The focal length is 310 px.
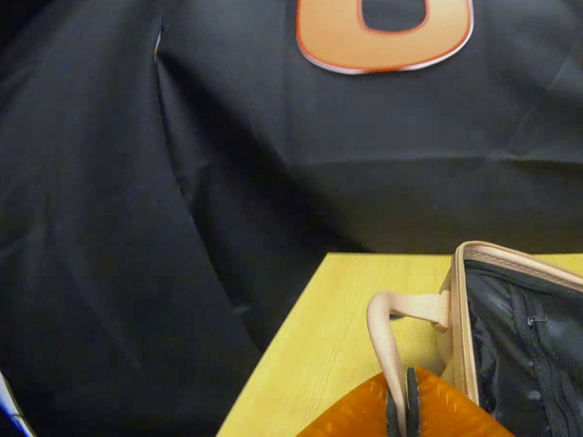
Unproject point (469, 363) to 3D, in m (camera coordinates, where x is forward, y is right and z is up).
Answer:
(0.123, 0.088, -0.089)

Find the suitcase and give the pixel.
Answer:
[560, 371]

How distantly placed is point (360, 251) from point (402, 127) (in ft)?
0.775

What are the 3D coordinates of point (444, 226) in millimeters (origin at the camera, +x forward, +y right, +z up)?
(389, 216, -11)

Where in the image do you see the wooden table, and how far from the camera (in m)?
(312, 343), 0.307 m

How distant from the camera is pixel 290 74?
15.91 inches

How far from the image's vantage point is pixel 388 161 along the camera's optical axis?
38.5cm

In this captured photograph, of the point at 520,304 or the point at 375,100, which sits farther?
the point at 375,100

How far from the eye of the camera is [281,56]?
1.312 feet

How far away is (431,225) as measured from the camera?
39.8 cm

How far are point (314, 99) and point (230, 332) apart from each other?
464 mm

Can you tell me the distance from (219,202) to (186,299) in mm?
192

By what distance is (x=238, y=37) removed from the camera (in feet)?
1.336

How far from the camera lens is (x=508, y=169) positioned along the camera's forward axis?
1.029ft

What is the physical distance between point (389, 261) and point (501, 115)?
0.295 meters

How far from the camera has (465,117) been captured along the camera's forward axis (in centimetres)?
31.9

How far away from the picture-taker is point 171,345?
1.546 feet

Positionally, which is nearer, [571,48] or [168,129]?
[571,48]

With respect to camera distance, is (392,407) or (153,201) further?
(153,201)
